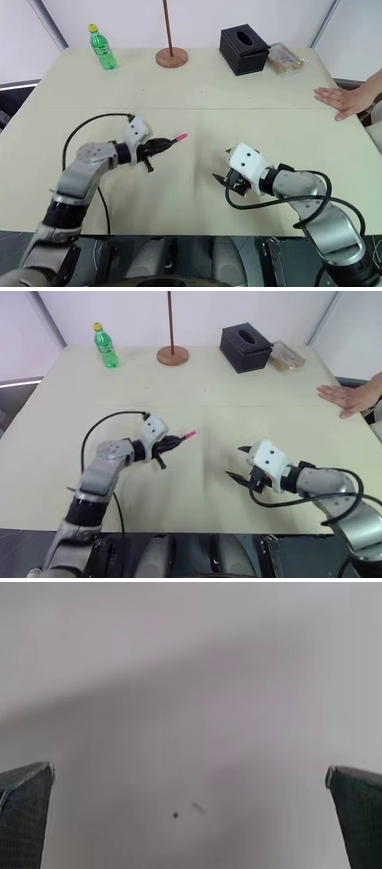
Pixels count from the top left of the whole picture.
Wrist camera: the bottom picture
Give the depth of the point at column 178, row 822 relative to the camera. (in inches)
6.1 inches
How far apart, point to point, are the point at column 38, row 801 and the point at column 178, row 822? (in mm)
75 millimetres
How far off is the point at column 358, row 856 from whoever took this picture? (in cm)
9.4 centimetres
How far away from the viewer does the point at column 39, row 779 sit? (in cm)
9.0 centimetres
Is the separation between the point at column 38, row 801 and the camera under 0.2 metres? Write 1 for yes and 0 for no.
1
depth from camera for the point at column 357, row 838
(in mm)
95 millimetres
